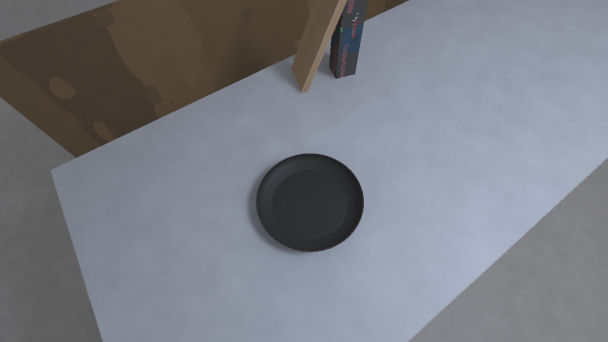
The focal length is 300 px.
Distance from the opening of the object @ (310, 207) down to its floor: 0.8 inches
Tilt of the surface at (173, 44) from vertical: 0°
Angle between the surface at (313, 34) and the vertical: 21°
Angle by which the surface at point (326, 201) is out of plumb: 90°
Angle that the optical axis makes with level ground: 60°
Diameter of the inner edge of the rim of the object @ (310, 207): 7.1 inches
